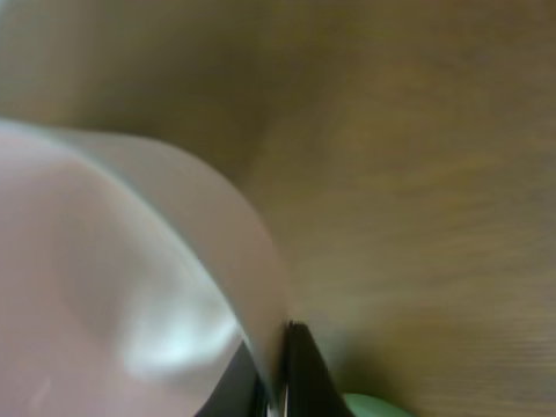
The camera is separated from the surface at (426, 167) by 6.4in.
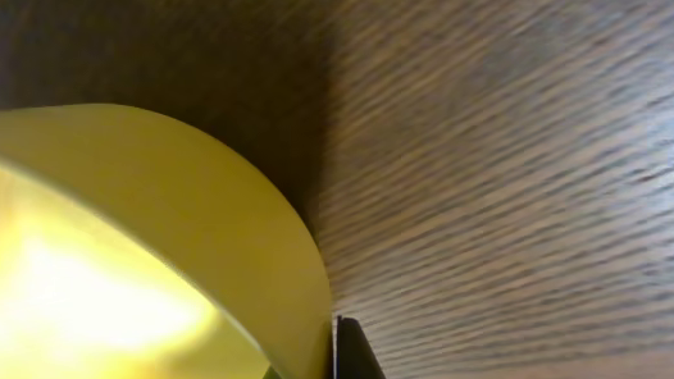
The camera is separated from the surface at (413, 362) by 4.7in.
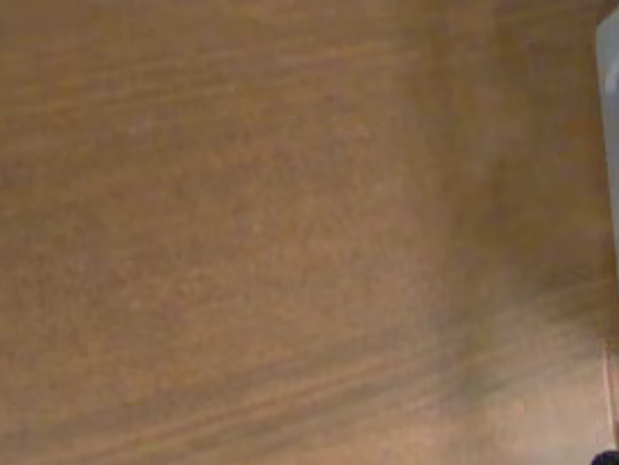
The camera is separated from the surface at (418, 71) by 15.5in.
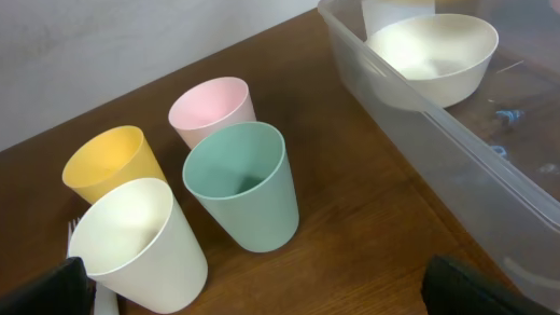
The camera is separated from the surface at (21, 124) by 22.0in.
